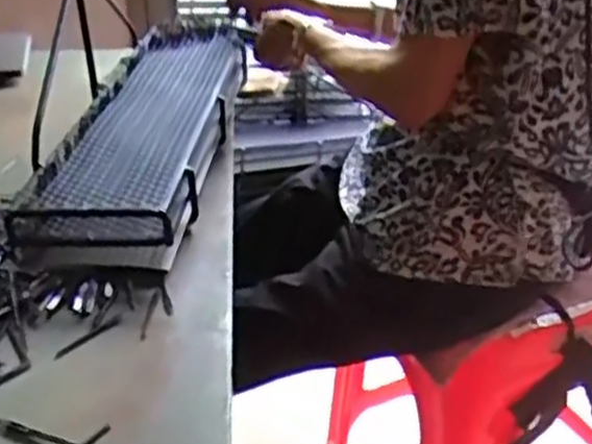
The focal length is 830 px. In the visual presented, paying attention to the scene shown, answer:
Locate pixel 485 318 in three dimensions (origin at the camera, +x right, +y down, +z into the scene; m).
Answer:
(0.207, 0.106, 0.896)

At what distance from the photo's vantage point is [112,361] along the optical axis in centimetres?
66.8

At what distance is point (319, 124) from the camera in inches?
88.34

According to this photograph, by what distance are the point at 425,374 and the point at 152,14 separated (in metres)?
1.59

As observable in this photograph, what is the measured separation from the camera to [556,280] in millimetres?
904

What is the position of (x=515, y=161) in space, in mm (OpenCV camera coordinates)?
(225, -63, 839)

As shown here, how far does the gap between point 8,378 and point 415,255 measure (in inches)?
16.38

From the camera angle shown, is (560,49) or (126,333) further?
(560,49)

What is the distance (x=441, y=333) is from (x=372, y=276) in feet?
0.34

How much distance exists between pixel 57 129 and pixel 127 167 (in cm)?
42.5

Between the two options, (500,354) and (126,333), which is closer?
(126,333)

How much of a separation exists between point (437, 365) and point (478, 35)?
1.224 ft

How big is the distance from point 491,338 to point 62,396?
49.1 cm

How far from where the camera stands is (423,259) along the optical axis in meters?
0.86

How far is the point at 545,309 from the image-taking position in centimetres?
94.4

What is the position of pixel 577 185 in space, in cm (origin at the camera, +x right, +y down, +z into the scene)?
(30.1, -4.0, 87.1)

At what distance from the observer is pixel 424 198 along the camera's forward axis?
86.8cm

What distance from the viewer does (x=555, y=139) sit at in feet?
2.72

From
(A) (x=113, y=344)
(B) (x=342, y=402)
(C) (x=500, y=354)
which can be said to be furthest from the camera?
(B) (x=342, y=402)

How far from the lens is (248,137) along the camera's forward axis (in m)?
2.23

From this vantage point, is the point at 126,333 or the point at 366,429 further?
the point at 366,429

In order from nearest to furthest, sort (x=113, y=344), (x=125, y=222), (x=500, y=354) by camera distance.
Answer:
1. (x=113, y=344)
2. (x=125, y=222)
3. (x=500, y=354)

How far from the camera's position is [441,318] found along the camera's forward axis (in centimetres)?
89.4
